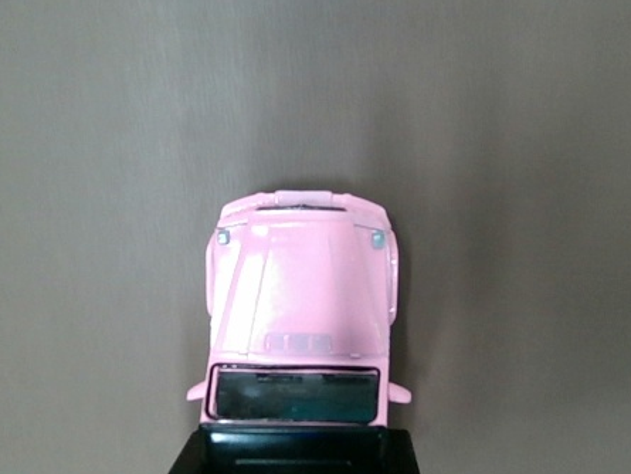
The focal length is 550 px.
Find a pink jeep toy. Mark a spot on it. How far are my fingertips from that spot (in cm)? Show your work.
Where the fingertips would meet: at (298, 458), depth ≈ 16.4 cm
Pink jeep toy: at (302, 264), depth ≈ 14.1 cm
Ahead = object depth − fingertip depth = 14.1 − 16.4 = -2.3 cm
Right of the fingertips ≈ 0.3 cm
Down from the fingertips ≈ -5.9 cm
Total distance = √(ahead² + right² + down²) = √((-2.3)² + 0.3² + (-5.9)²) = 6.3 cm
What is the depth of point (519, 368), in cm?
16.6
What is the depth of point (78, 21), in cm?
15.3
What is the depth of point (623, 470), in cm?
17.1
